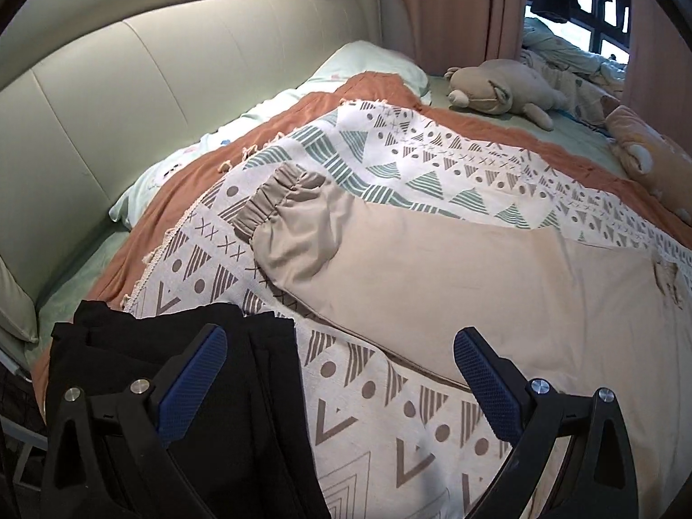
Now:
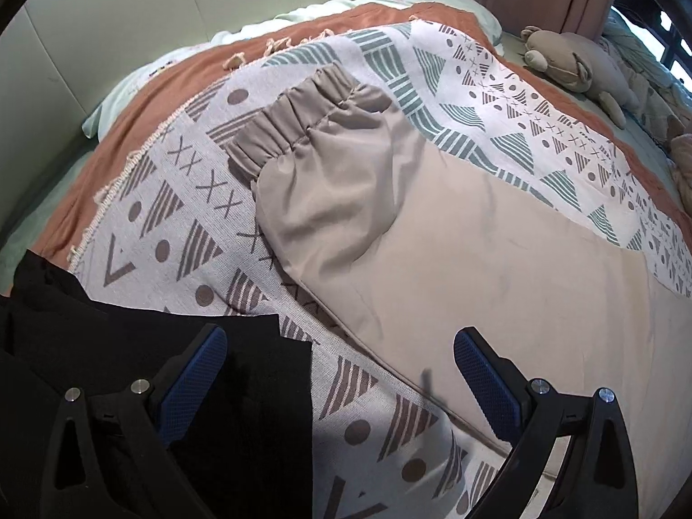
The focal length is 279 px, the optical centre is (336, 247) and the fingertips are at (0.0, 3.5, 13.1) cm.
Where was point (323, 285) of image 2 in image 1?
[296, 288]
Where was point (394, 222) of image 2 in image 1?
[337, 251]
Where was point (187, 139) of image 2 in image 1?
[206, 219]
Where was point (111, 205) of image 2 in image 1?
[157, 264]
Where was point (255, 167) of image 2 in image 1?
[250, 231]
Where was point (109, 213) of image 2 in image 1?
[157, 269]
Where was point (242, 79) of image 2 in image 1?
[232, 179]
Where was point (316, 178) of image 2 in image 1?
[284, 232]
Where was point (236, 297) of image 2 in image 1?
[248, 306]
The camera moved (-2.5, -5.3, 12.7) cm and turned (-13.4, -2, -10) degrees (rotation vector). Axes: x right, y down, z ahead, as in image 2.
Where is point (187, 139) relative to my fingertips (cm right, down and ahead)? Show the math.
Same point in image 1: (206, 219)
Lens distortion: too large to triangulate
Estimated depth ≈ 17.3 cm
Right of the camera ≈ -11.1 cm
Down from the camera ≈ -7.9 cm
From the fingertips = (right, down, depth) - fingertips = (-11.1, -7.9, 17.3) - (0.0, 3.5, 13.1) = (-11.1, -11.4, 4.2) cm
Between the fingers? no
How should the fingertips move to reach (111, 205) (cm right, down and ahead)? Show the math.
Same point in image 1: (157, 264)
Lens distortion: too large to triangulate
Estimated depth ≈ 17.6 cm
Right of the camera ≈ -19.1 cm
Down from the camera ≈ -3.5 cm
From the fingertips = (right, down, depth) - fingertips = (-19.1, -3.5, 17.6) - (0.0, 3.5, 13.1) = (-19.1, -7.0, 4.5) cm
Between the fingers? no
